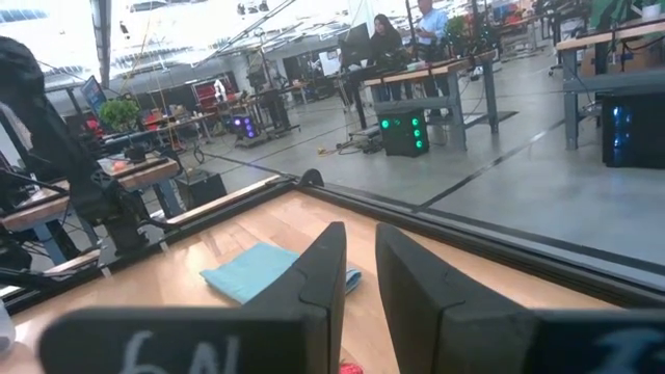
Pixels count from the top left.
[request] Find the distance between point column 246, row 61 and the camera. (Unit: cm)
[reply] Approx. 501.0 cm.
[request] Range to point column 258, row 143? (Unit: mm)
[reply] Approx. 5441 mm.
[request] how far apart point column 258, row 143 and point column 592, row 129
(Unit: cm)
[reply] Approx. 430.2 cm.
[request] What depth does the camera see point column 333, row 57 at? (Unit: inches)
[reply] Approx. 198.8 in.
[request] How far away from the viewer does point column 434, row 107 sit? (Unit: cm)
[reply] Approx. 338.7 cm.
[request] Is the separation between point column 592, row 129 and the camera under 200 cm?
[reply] No.
